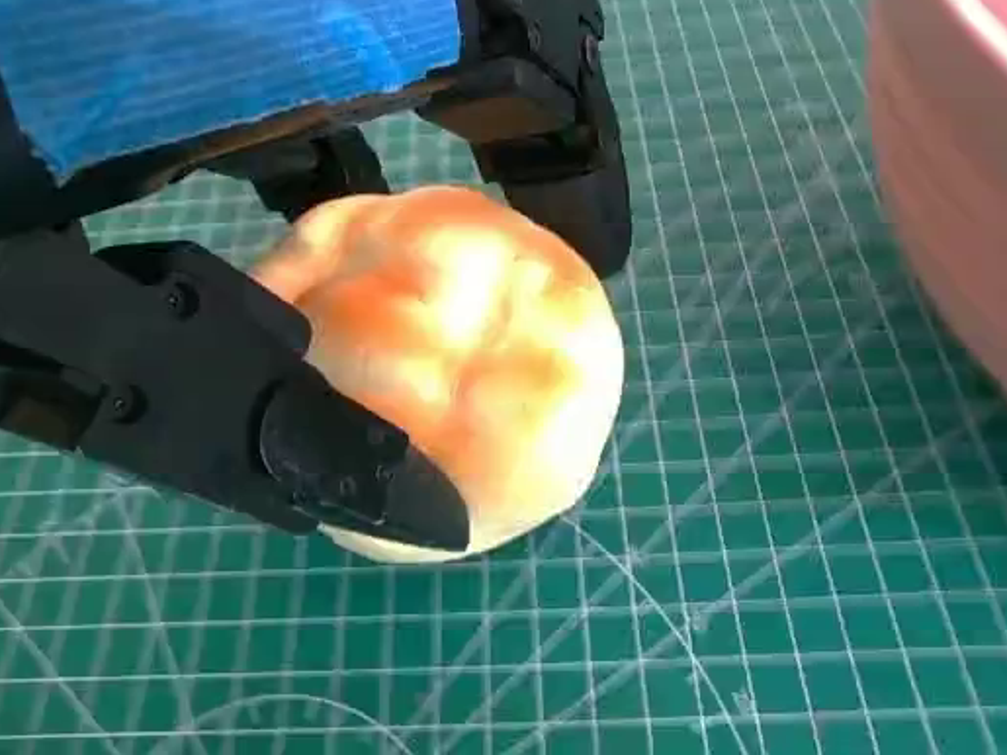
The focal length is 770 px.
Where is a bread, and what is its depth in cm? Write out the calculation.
Pixel: (456, 315)
Endpoints: (406, 192), (502, 541)
Apparent span = sqrt((502 - 406)^2 + (541 - 192)^2) = 362 px
Physical span ≈ 6.3 cm
Distance from the camera = focal length * physical span / apparent span = 770 * 6.3 / 362 = 13.4 cm
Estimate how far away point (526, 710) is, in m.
0.142
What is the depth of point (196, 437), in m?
0.081
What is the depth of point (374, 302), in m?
0.126
